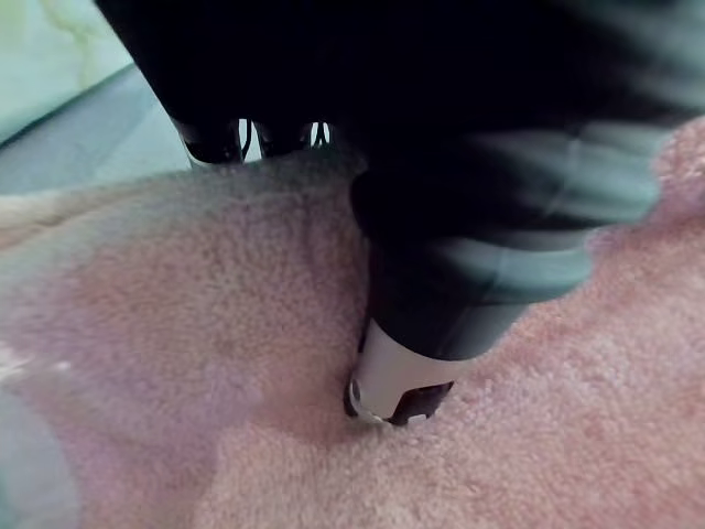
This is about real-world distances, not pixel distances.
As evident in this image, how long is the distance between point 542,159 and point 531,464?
9.4cm

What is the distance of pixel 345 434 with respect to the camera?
4.88 inches

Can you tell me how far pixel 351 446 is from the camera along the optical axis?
12.2cm

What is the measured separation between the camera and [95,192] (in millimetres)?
119

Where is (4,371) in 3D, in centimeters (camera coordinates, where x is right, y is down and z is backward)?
(-13.0, 3.5, -11.9)

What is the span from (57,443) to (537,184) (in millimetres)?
174

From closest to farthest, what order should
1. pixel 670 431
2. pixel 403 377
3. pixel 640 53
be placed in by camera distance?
pixel 640 53 < pixel 403 377 < pixel 670 431

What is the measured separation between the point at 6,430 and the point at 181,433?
62mm

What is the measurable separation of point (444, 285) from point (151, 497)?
0.135 m

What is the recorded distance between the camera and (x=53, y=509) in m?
0.116

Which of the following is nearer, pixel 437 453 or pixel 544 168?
pixel 544 168

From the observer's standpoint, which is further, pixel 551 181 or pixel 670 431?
pixel 670 431

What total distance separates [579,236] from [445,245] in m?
0.024

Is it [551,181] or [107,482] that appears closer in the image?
[551,181]

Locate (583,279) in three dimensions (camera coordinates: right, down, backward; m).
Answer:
(0.045, 0.001, -0.066)

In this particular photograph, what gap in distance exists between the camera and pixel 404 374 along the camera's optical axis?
76mm

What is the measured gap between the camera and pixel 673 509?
0.336ft

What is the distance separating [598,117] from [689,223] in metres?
0.113

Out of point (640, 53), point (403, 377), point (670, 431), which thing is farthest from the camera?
point (670, 431)

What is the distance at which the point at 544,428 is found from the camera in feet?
0.337

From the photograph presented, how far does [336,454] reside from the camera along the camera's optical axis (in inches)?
4.83

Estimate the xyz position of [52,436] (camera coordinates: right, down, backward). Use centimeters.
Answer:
(-11.5, 6.0, -12.2)

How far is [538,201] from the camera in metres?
0.052
